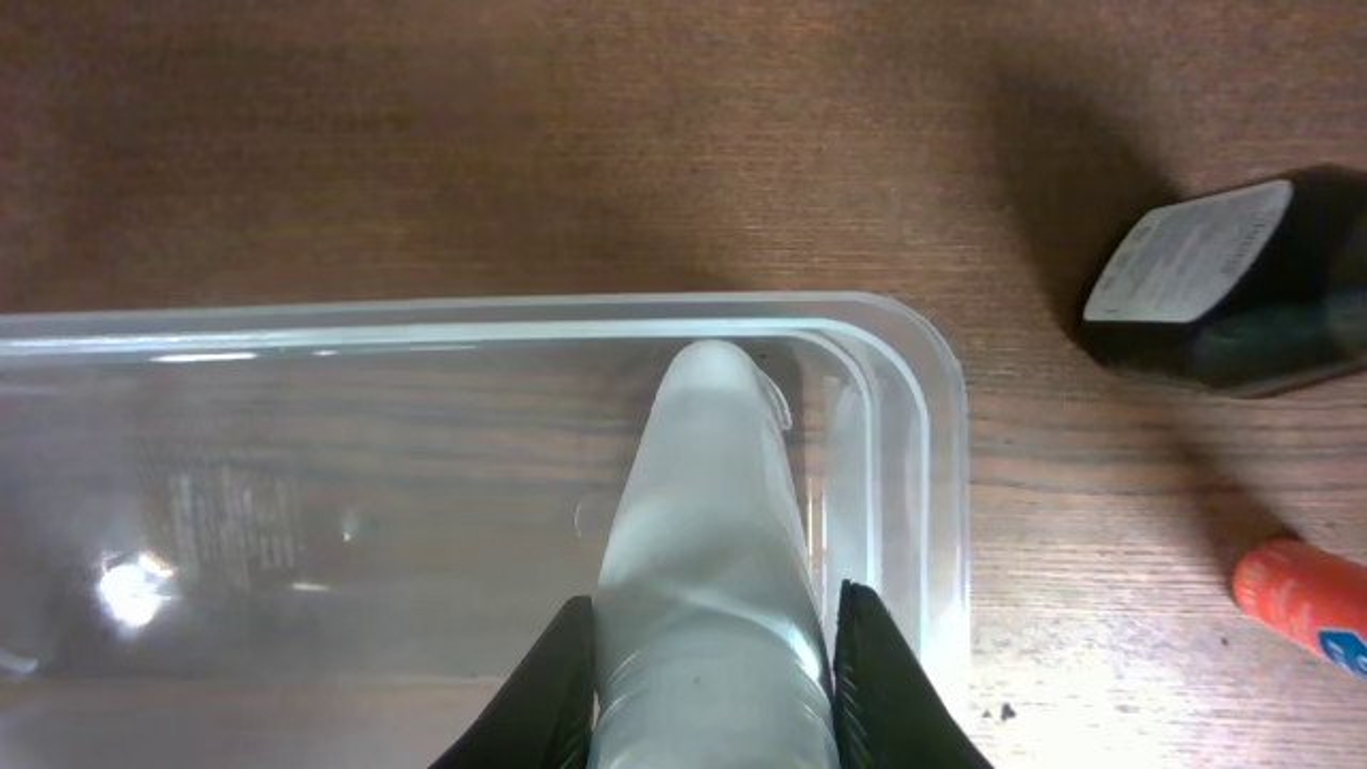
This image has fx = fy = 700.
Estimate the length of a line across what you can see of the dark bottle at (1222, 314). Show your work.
Actual size ≈ 4.7 cm
Edges: (1222, 193), (1222, 391)
Size in the image = 391 − 193 = 198 px
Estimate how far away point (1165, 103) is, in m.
0.200
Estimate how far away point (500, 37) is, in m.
0.208
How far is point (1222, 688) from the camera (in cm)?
21.7
